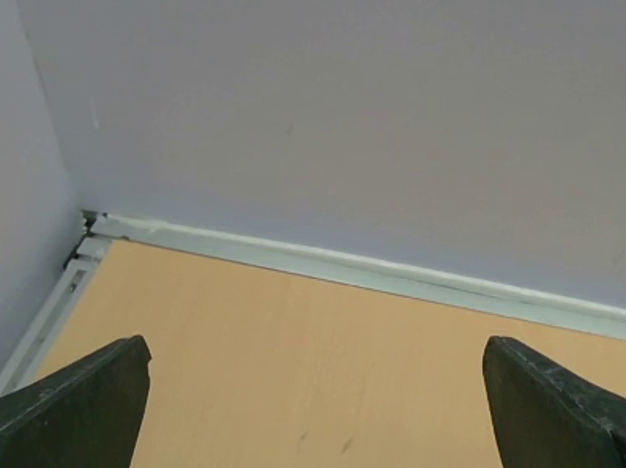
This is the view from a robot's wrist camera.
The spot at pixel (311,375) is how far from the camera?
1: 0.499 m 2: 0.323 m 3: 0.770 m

1

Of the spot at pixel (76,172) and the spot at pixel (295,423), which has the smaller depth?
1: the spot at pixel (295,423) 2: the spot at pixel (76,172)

1

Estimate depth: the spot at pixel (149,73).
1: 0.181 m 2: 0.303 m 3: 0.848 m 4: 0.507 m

4

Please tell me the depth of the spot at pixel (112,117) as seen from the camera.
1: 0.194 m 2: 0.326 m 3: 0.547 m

3

